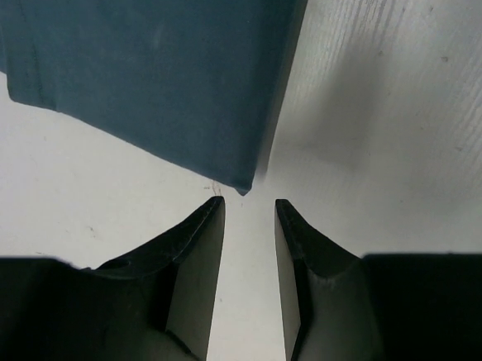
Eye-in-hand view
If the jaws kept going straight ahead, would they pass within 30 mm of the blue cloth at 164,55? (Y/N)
N.
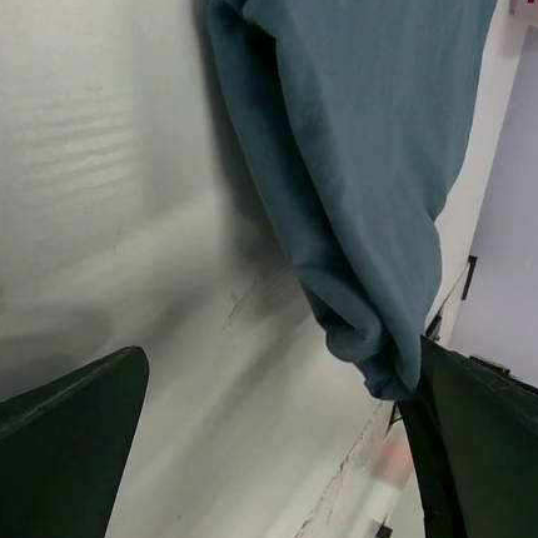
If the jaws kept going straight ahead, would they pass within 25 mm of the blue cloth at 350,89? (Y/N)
N.
